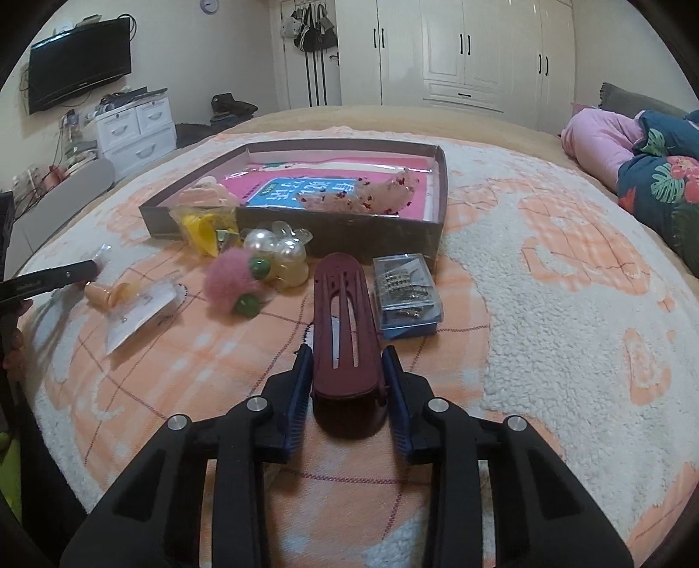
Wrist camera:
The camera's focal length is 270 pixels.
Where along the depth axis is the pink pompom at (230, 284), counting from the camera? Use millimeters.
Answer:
137 mm
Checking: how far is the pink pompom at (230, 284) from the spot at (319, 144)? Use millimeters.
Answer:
295 mm
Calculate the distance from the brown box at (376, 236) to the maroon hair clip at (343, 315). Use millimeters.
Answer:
61 mm
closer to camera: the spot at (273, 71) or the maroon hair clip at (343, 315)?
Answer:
The maroon hair clip at (343, 315)
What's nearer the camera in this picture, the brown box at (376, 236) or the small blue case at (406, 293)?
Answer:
The small blue case
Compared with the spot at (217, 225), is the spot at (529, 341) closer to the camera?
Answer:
Yep
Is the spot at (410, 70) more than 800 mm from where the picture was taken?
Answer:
Yep
